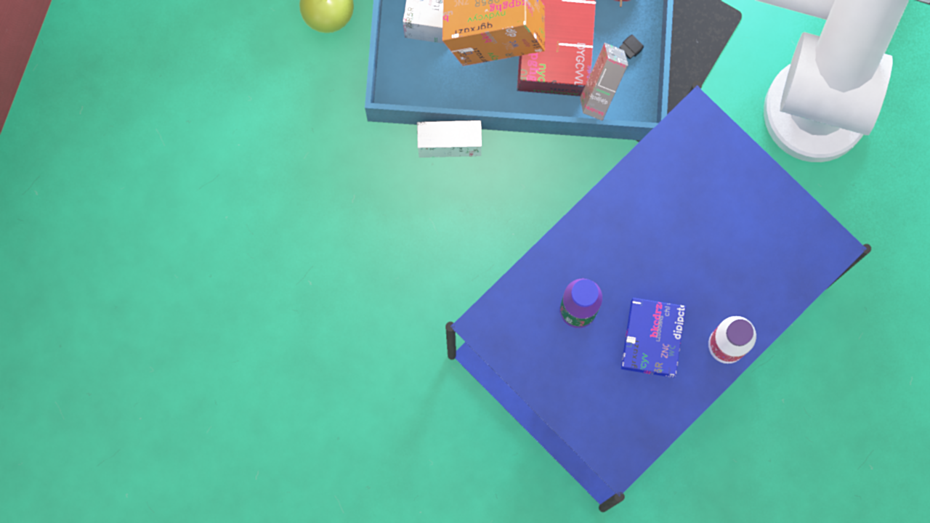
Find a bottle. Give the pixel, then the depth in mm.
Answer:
(580, 303), 2192 mm

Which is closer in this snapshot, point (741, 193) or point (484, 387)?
point (741, 193)

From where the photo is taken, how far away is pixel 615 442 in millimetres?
2298

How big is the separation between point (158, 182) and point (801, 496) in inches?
37.72

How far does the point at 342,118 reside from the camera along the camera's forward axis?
8.718 feet

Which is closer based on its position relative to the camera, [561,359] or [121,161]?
[561,359]

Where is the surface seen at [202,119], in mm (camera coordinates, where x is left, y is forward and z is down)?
(359, 2657, -194)

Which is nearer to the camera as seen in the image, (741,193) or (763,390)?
(741,193)

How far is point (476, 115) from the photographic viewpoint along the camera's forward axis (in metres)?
2.578

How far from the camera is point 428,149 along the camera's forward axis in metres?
2.603

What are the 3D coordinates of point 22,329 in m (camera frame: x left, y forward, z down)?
(0.592, 2.607, 0.091)

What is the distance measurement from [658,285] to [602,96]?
31.8 cm

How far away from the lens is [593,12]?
2614 millimetres

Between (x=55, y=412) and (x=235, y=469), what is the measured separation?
0.827 feet

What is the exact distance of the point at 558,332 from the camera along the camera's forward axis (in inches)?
91.37

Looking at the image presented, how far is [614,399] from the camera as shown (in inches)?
90.83

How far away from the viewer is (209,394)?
2.593 meters

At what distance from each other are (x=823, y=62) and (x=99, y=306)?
3.300ft
